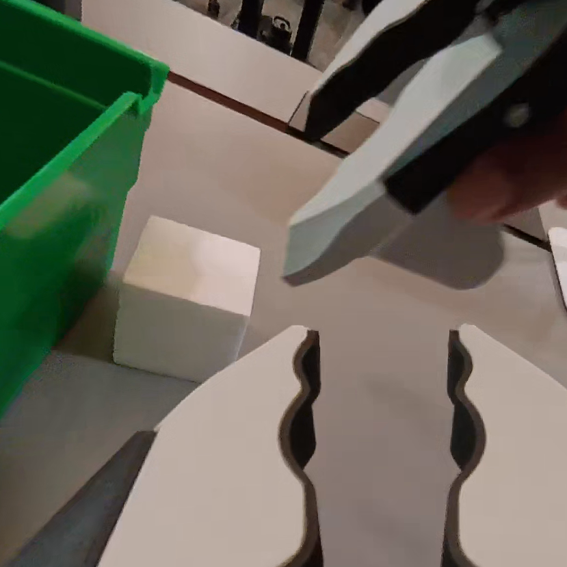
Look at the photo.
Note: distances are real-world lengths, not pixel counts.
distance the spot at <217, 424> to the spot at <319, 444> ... 6.3 inches.
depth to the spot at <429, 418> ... 10.9 inches.
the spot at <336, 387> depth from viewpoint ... 10.9 inches.
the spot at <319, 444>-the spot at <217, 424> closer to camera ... The spot at <217, 424>.
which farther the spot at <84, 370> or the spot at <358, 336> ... The spot at <358, 336>.
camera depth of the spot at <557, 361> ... 13.8 inches.
